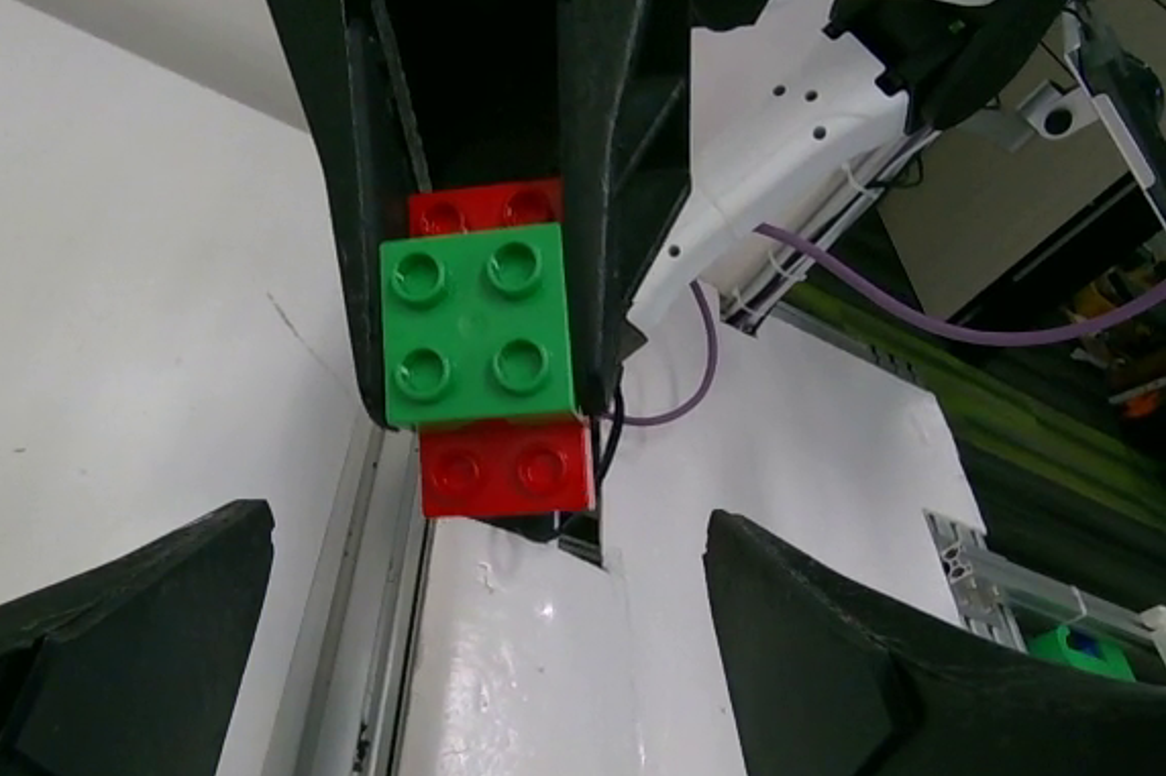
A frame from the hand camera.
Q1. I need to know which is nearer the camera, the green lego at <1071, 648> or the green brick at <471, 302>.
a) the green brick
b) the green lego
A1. a) the green brick

